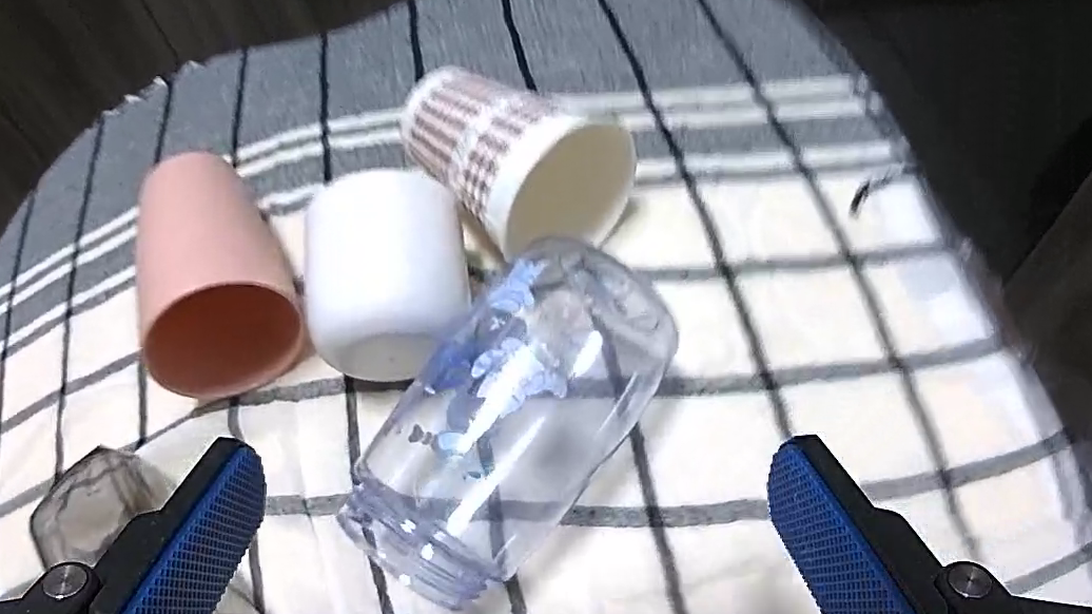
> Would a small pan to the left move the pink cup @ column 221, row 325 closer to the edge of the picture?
No
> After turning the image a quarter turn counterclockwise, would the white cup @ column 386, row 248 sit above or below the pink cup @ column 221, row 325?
Above
